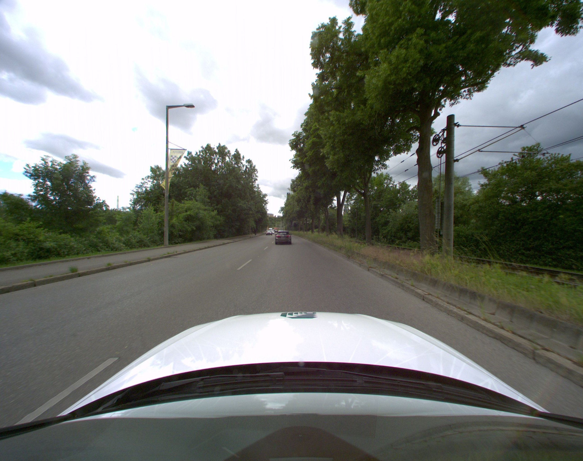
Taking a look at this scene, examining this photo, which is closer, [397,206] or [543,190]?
[543,190]

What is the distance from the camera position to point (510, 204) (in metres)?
18.9

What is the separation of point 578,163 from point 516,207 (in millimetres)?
4461

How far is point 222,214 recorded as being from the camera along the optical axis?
34983 mm

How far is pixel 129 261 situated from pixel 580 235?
26.2 m

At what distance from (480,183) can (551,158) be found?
5.48 meters

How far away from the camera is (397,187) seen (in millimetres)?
40647

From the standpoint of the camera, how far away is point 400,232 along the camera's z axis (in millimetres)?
34709

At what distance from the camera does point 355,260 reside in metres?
9.92

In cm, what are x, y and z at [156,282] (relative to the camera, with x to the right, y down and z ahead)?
(-418, 156, 654)

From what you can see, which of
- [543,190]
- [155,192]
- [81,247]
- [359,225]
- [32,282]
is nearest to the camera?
[32,282]

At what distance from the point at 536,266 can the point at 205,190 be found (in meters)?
36.4

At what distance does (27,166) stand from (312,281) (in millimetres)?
16352

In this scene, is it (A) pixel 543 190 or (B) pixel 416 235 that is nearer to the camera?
(A) pixel 543 190

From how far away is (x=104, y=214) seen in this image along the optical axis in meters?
13.6

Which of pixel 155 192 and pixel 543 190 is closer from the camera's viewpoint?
pixel 543 190

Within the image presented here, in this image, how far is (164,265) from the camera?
381 inches

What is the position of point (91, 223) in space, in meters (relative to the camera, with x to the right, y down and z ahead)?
(-12.64, -0.37, 13.52)

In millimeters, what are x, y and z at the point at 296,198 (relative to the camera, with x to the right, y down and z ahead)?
(117, -3655, 26622)

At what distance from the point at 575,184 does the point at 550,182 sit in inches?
62.3

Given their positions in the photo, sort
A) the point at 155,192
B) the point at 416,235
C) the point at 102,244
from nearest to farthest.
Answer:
the point at 102,244 → the point at 416,235 → the point at 155,192

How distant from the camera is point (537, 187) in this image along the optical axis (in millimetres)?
16406

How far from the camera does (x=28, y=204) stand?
11319 mm
